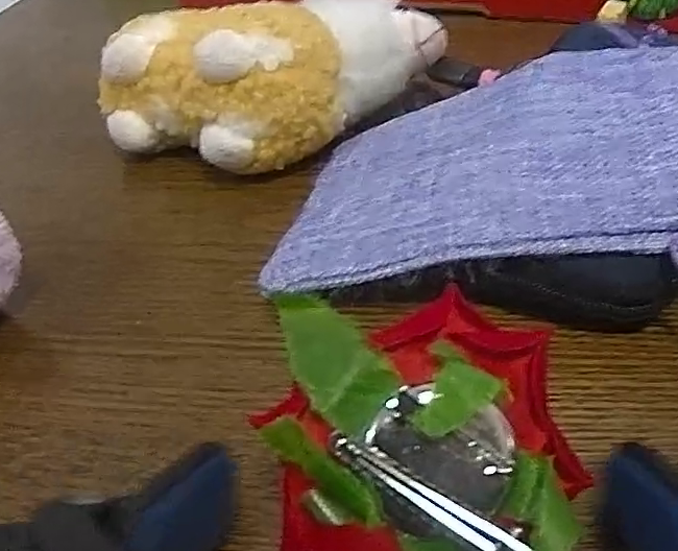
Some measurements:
Is the point at (480, 499) nearer the camera than the point at (655, 133), or is it the reverse? Answer: point at (480, 499)
Can you measure the point at (45, 391) to the point at (320, 101) in mm? Roughly is fine. Leave out the unit. Answer: 134
Find the depth of the point at (2, 354). (Unit: mm) Roughly is fine. Leave out the unit. Answer: 209
